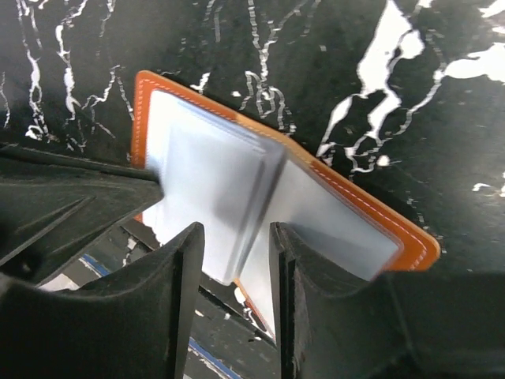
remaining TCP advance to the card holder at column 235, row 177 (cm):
2
